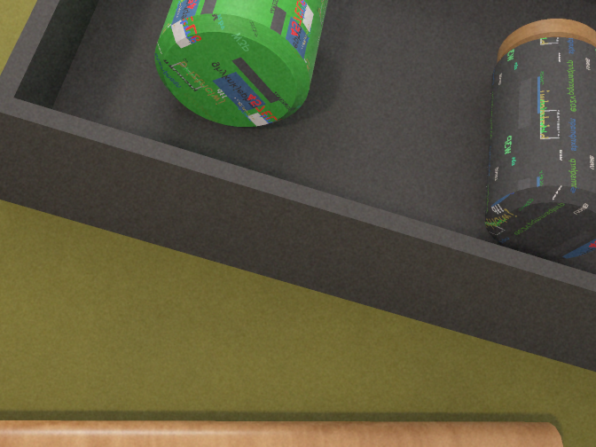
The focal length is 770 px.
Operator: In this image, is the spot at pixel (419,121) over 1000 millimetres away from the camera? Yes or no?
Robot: No
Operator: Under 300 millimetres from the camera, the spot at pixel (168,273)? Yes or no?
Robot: No
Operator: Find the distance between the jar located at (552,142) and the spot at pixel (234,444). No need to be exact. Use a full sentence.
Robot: Measured point to point, the jar located at (552,142) and the spot at pixel (234,444) are 225 millimetres apart.
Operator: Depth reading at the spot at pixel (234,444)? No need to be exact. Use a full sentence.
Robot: Seen from the camera, the spot at pixel (234,444) lies at a depth of 329 millimetres.
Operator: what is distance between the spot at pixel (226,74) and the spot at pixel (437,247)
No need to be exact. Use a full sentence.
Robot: A string stretched from the spot at pixel (226,74) to the spot at pixel (437,247) would measure 139 millimetres.
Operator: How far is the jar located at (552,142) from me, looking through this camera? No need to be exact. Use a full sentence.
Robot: The camera is separated from the jar located at (552,142) by 410 millimetres.
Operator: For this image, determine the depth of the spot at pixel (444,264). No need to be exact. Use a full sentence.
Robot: The distance between the lens and the spot at pixel (444,264) is 361 millimetres.
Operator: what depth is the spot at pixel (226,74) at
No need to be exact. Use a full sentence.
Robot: In this image, the depth of the spot at pixel (226,74) is roughly 393 millimetres.
